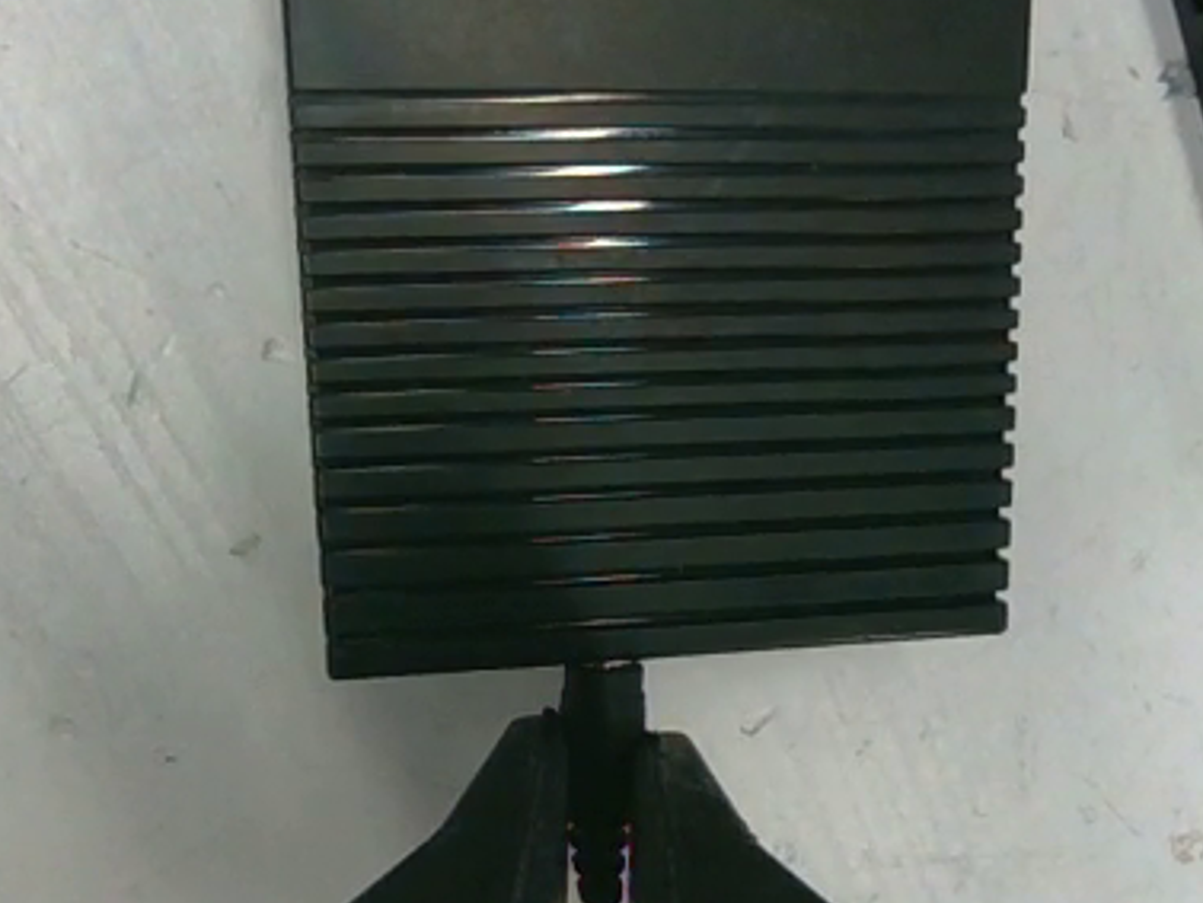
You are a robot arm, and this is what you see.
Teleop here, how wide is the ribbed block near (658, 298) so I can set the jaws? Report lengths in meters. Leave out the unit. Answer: 0.063
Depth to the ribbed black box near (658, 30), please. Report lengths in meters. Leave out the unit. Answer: 0.115
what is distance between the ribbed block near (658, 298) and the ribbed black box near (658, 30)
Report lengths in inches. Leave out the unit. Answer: 0.9
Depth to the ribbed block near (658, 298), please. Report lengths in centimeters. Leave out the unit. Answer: 12.0
